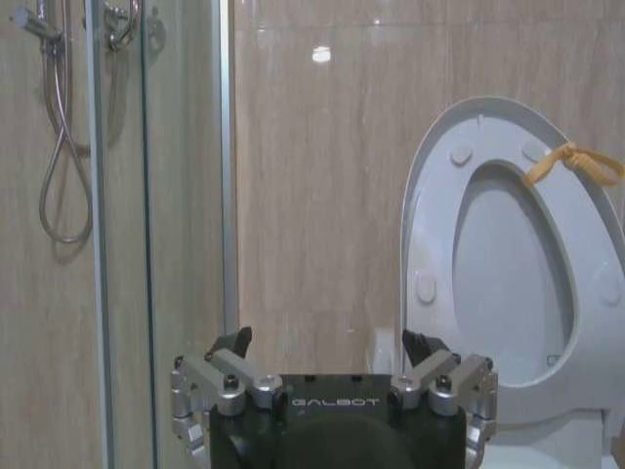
The Euclidean distance from the surface at x=97, y=56 to the surface at x=19, y=397 measures 86.3 centimeters.
The segment joining the surface at x=377, y=55 and the surface at x=384, y=26 has a length of 6.0 centimeters.
Seen from the camera, the surface at x=377, y=55 lies at a depth of 85.8 centimeters.
